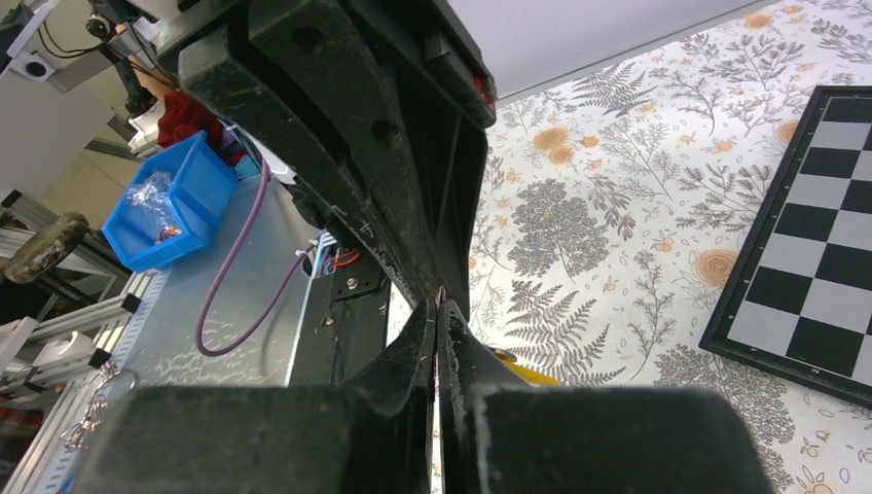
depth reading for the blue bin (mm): 733
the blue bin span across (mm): 253
